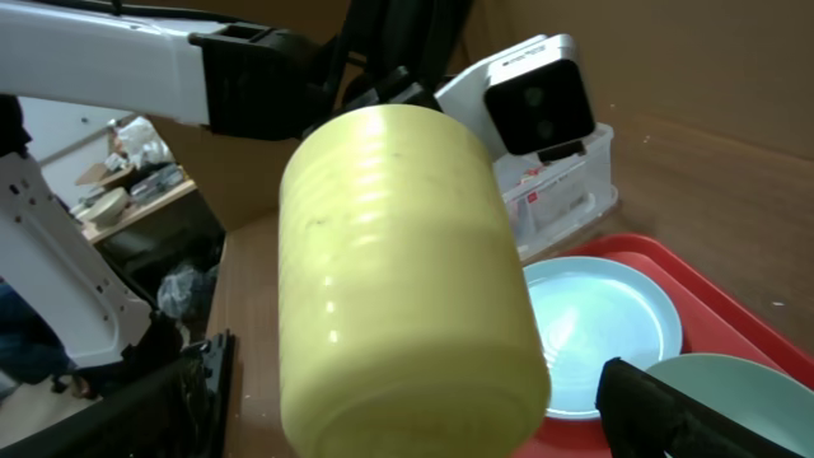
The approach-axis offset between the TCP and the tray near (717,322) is twenty-two centimetres.
